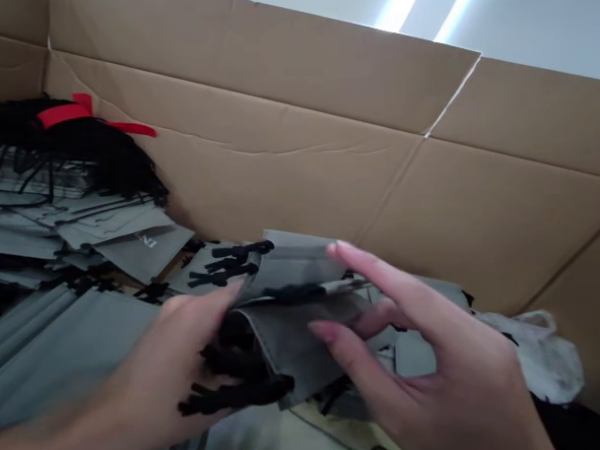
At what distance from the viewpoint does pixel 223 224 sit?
663 mm

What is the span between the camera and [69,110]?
1.472 ft

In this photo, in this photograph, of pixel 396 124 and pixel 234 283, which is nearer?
pixel 234 283

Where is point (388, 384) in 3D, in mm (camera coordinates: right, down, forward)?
(43, 105, 188)

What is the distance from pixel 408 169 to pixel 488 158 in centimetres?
13.0

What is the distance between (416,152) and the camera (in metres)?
0.570

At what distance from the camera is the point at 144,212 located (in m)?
0.513

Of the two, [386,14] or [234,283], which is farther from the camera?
[386,14]

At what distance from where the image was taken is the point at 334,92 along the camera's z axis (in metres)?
0.498

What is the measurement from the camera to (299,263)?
255 millimetres

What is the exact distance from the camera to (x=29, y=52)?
1.283 ft

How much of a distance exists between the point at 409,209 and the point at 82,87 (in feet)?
2.309

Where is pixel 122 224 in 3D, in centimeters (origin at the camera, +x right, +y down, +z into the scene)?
(-27.9, 0.1, 46.0)

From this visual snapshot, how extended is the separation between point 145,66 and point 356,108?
15.40 inches

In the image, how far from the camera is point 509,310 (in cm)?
74.7

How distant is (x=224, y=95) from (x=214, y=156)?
0.153m

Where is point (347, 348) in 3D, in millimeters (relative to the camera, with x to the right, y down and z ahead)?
(24, 88, 197)

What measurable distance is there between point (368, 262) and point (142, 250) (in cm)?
42.7

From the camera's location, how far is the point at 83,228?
1.360 feet

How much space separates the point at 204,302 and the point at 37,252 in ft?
1.053
